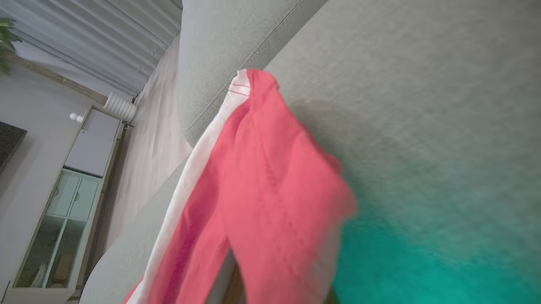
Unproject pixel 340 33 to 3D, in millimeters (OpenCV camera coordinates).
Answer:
(52, -101, 153)

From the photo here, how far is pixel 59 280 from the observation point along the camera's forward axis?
4.662ft

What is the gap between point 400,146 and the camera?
92mm

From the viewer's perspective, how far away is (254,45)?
336 mm

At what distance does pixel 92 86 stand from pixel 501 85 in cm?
391.1

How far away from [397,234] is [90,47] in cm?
394.9

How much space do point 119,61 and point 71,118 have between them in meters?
1.139

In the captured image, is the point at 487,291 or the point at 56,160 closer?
the point at 487,291

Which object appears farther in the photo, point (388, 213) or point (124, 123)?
point (124, 123)

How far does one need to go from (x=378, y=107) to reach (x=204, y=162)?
0.095 metres

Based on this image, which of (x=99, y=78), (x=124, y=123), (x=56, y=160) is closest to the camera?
(x=56, y=160)

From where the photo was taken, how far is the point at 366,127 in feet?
0.351

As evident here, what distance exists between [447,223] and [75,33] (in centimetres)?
396.5

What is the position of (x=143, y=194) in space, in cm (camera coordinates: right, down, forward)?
(-92.5, 18.1, 149.6)

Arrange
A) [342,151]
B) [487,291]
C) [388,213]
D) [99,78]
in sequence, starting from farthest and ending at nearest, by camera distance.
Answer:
[99,78], [342,151], [388,213], [487,291]

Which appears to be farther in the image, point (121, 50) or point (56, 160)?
point (121, 50)

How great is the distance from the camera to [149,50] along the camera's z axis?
9.520ft

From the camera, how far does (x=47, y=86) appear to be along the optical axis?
89.51 inches

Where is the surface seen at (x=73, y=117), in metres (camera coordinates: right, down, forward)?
(-2.246, -0.590, 2.286)

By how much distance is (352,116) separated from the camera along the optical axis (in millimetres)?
115

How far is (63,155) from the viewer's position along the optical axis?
2.032 m

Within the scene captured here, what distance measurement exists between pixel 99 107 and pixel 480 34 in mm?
3150

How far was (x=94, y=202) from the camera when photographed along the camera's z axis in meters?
1.788
